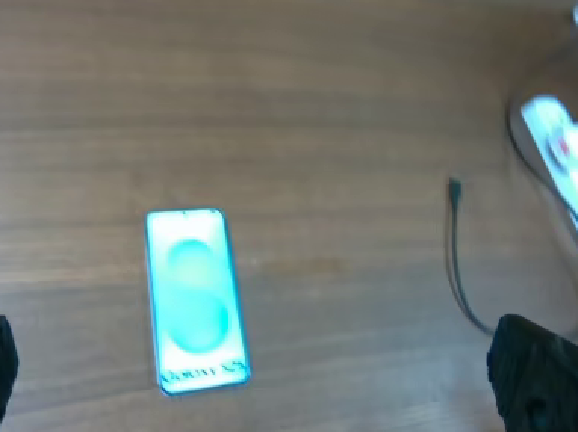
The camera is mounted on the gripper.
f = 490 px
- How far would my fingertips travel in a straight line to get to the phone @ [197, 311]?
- It's 317 mm.
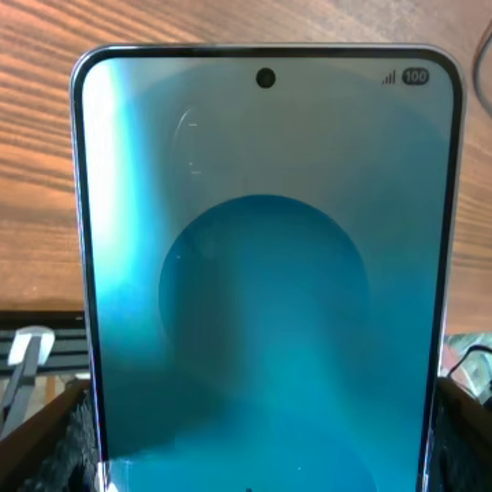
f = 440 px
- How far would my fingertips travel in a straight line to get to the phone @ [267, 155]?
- It's 52 mm.
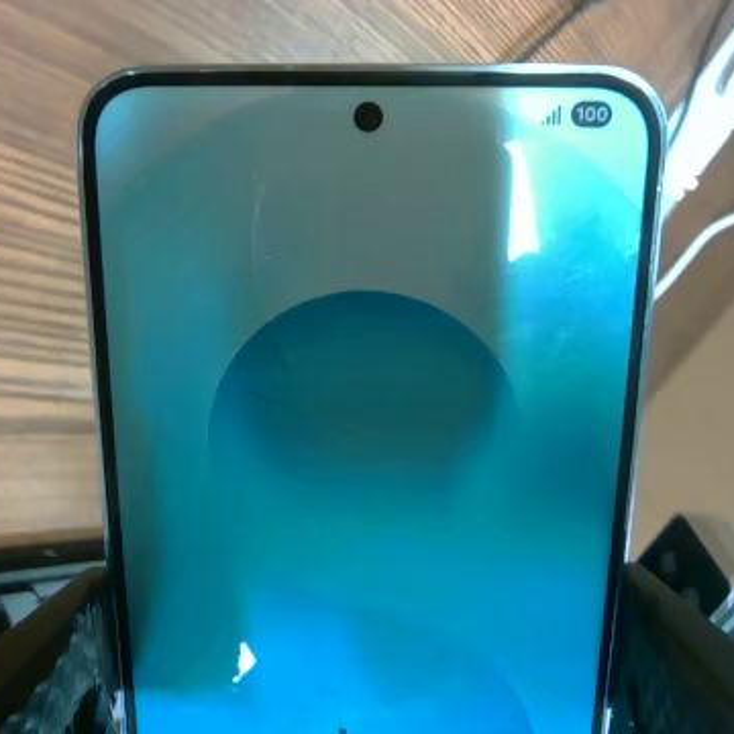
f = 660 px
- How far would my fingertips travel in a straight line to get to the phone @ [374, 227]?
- It's 53 mm.
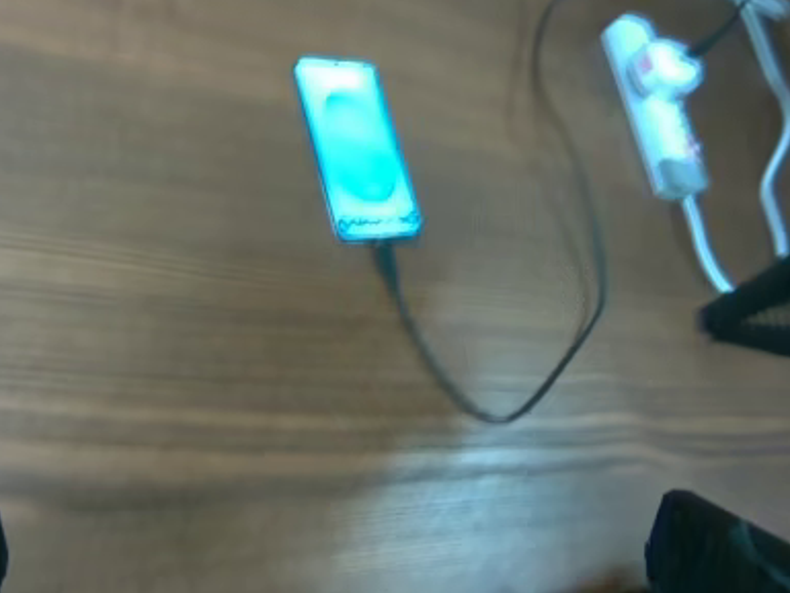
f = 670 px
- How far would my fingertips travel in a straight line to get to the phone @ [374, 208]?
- It's 387 mm.
